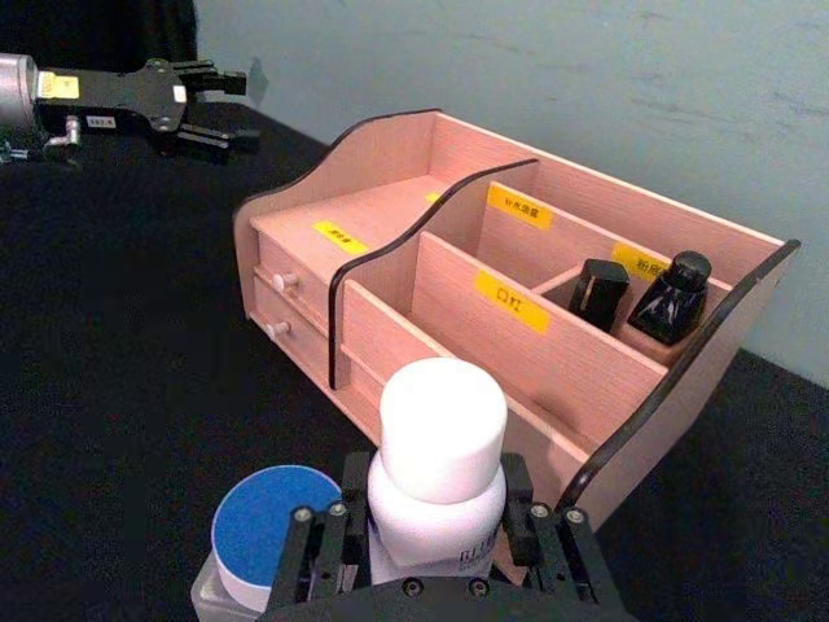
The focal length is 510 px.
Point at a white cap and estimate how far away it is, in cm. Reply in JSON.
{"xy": [442, 404], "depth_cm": 12.8}
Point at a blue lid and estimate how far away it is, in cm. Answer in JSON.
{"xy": [251, 517], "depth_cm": 20.4}
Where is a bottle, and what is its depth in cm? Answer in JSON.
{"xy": [435, 473], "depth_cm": 12.3}
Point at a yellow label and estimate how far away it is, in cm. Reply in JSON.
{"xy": [499, 292], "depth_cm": 27.6}
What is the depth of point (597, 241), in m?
0.288
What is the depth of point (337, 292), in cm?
28.8
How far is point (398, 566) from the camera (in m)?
0.143
